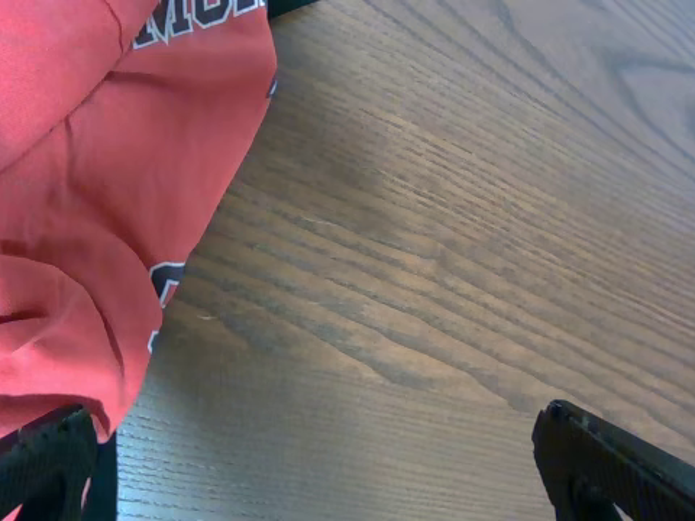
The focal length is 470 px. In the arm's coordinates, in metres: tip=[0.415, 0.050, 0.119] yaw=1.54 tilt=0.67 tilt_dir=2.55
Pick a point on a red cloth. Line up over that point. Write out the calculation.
Red cloth: at (9, 217)
Spot straight below the gripper: (204, 360)
Offset right in the picture ≈ -0.071 m
Offset up in the picture ≈ 0.052 m
Picture right, in the arm's axes = (cos(yaw), sin(yaw)) = (cos(1.54), sin(1.54)) = (0.031, 1.000)
Picture up, in the arm's axes = (-sin(yaw), cos(yaw)) = (-1.000, 0.031)
Move = offset right × picture right + offset up × picture up = -0.071 × (0.031, 1.000) + 0.052 × (-1.000, 0.031) = (-0.054, -0.069) m
Goal = tip + move = (0.415, 0.050) + (-0.054, -0.069) = (0.361, -0.019) m
Length of the move = √((-0.054)² + (-0.069)²) = 0.088 m
Lined up before the move (within 0.02 m)? 0.088 ≥ 0.02, so no
